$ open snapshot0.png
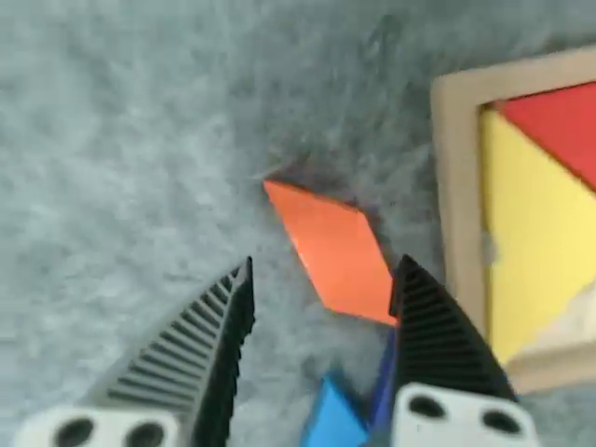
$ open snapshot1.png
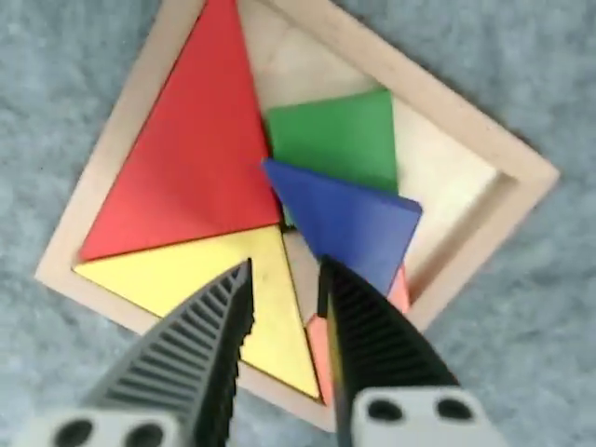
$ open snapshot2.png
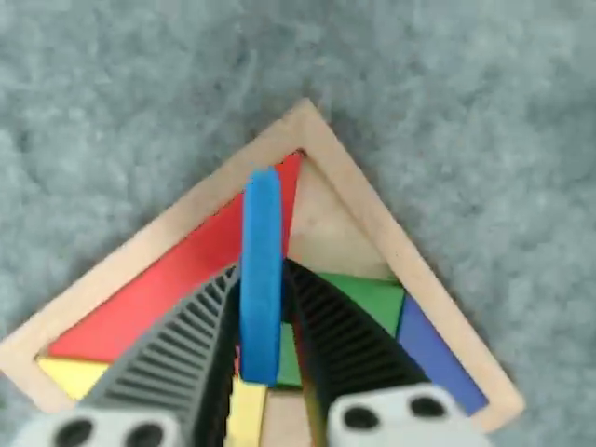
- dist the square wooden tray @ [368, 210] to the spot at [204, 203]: 4.8 cm.
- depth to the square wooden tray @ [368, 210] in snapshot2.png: 12.3 cm.
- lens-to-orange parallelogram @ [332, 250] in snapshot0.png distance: 13.8 cm.
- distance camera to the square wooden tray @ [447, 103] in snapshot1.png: 11.9 cm.
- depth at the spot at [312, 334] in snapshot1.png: 14.3 cm.
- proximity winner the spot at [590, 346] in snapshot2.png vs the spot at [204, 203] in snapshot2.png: The spot at [204, 203] in snapshot2.png.
